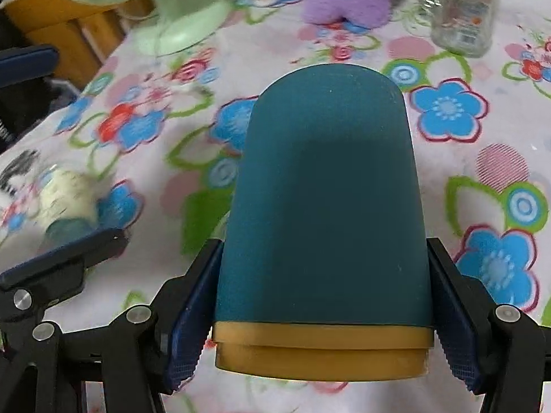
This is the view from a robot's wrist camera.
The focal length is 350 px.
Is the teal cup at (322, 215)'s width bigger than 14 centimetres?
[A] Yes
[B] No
B
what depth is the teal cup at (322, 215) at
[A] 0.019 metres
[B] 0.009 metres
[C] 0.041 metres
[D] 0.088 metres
D
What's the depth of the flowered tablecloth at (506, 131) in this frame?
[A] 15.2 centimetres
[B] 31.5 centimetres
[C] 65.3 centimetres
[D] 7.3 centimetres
B
